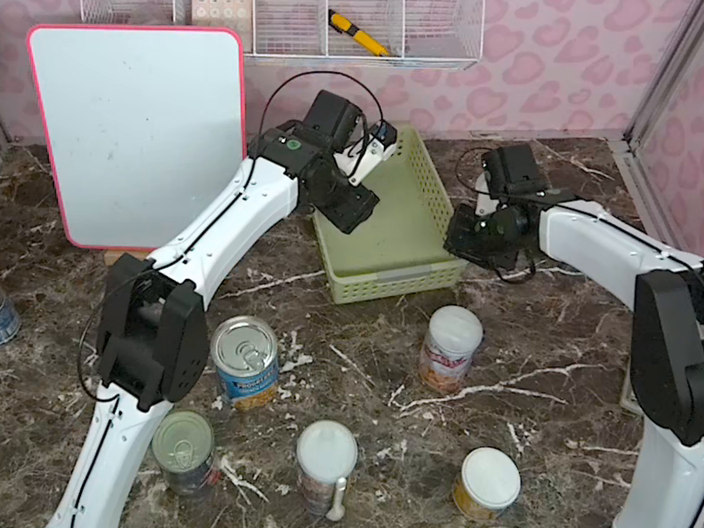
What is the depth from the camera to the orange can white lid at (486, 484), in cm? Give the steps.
Opposite edges: (452, 484), (521, 484)
True size ≈ 8.0 cm
Size in the image = 521 - 452 = 69 px
Focal length ≈ 670 px
Depth = focal length × true size / size in the image = 670 × 8.0 / 69 = 77.7 cm
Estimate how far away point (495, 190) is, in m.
0.84
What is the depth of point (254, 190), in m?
0.68
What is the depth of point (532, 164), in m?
0.81
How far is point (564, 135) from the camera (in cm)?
125.7
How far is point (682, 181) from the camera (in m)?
1.16
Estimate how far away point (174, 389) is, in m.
0.61
